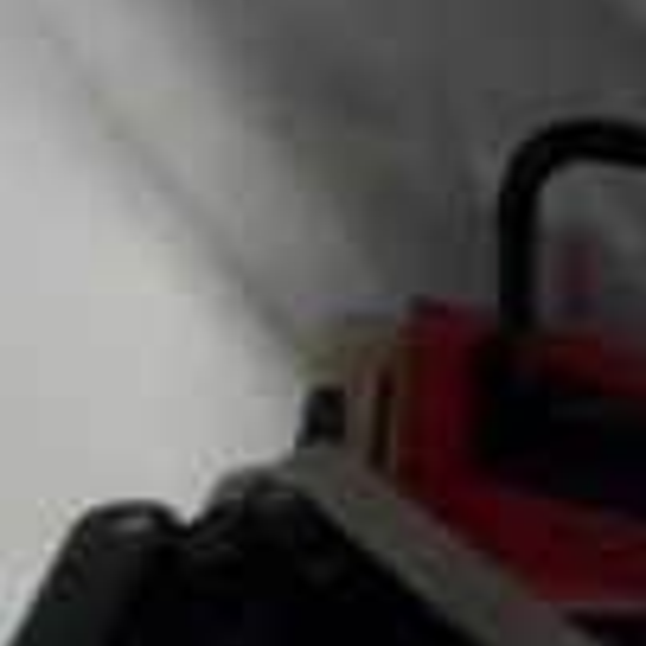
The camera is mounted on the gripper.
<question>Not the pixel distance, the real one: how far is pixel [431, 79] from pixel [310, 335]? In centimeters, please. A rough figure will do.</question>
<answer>Around 8 cm, point to point.</answer>
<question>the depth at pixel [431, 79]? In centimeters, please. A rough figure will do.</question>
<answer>Maybe 19 cm.</answer>
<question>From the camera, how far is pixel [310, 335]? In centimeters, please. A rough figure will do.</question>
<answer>22 cm, roughly.</answer>
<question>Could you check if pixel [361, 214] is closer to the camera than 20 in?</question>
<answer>Yes.</answer>
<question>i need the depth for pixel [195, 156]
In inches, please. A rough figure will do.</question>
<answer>It's 8 in away.</answer>
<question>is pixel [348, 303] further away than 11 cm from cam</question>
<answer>Yes.</answer>
